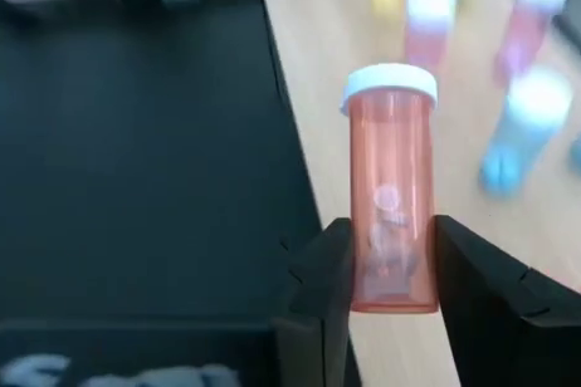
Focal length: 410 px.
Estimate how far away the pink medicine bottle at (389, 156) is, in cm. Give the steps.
True size ≈ 5.9 cm
Endpoints: (389, 64), (389, 312)
Size in the image = 312 − 64 = 248 px
Distance = focal length × true size ÷ size in the image = 410 × 5.9 ÷ 248 = 9.8 cm
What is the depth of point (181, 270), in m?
0.340
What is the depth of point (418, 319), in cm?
17.6
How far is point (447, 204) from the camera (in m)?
0.209
